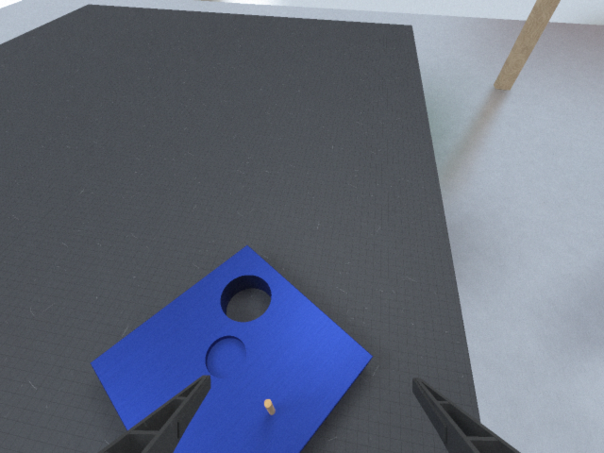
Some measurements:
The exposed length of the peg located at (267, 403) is 3 centimeters.
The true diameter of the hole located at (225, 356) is 3 centimeters.
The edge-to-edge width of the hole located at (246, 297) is 5 centimeters.
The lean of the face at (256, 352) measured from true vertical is 90 degrees.
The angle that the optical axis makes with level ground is 51 degrees.
